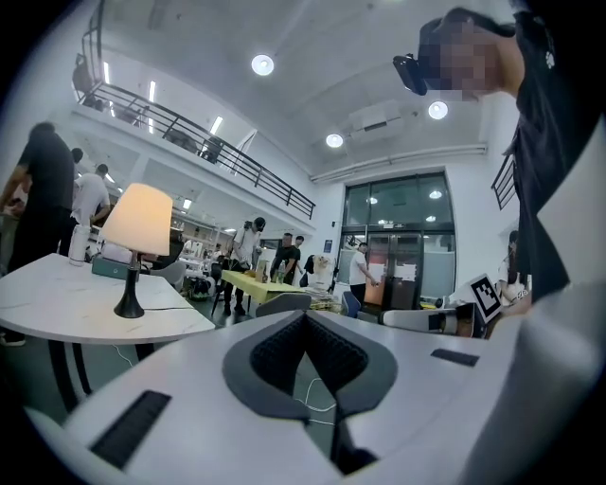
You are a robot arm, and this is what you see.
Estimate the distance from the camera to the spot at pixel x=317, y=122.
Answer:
The camera's distance to the spot at pixel x=317, y=122 comes out to 3.82 metres.
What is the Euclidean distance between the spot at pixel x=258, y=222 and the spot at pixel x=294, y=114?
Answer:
Going straight from the spot at pixel x=258, y=222 to the spot at pixel x=294, y=114 covers 3.96 metres.
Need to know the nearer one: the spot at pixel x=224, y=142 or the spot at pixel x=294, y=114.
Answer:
Between the spot at pixel x=294, y=114 and the spot at pixel x=224, y=142, the nearer to the camera turns out to be the spot at pixel x=224, y=142.
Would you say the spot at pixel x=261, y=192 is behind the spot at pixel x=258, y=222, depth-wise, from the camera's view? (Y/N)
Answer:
Y
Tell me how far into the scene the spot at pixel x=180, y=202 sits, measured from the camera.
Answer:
Along the camera's viewing axis, the spot at pixel x=180, y=202 is 3.61 metres out.
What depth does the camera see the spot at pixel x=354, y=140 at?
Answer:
As far as I can tell, the spot at pixel x=354, y=140 is 3.88 metres from the camera.
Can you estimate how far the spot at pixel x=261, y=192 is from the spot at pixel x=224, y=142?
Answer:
The distance from the spot at pixel x=224, y=142 to the spot at pixel x=261, y=192 is 1.62 metres.
